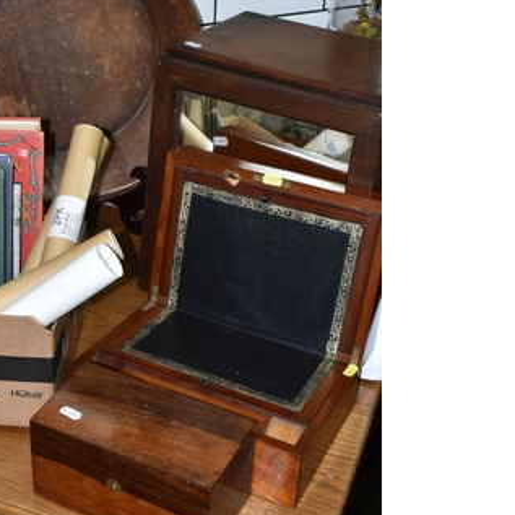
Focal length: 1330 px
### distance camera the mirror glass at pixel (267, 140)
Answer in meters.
1.910 meters

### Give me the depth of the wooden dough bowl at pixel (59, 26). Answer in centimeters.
213.9 centimeters

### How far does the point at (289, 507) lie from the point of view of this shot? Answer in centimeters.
167.1 centimeters

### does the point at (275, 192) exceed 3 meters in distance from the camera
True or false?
False

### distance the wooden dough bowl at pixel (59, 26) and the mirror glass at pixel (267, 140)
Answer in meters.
0.430 meters

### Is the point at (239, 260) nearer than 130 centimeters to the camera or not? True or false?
False

